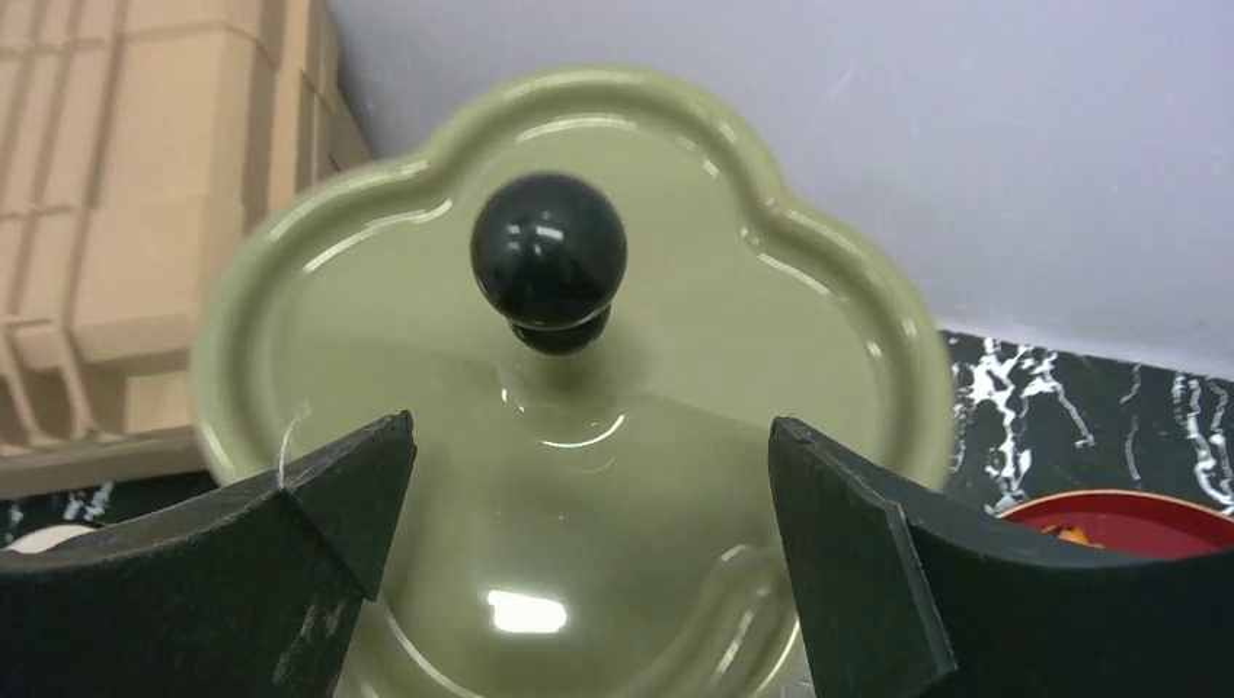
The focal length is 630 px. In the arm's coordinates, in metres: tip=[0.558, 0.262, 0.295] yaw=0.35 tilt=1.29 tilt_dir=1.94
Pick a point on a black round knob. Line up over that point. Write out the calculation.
Black round knob: pixel (549, 250)
Going straight down, the gripper lands at: (593, 452)
Gap right in the image ≈ -0.002 m
Gap up in the image ≈ 0.019 m
Image right, in the arm's axes = (cos(yaw), sin(yaw)) = (cos(0.35), sin(0.35)) = (0.939, 0.343)
Image up, in the arm's axes = (-sin(yaw), cos(yaw)) = (-0.343, 0.939)
Move = gap right * image right + gap up * image up = -0.002 * (0.939, 0.343) + 0.019 * (-0.343, 0.939) = (-0.008, 0.017) m
Target = tip + move = (0.558, 0.262) + (-0.008, 0.017) = (0.550, 0.279) m
Length of the move = sqrt((-0.008)^2 + 0.017^2) = 0.019 m
Lined up already (within 0.02 m)? 0.019 < 0.02, so yes
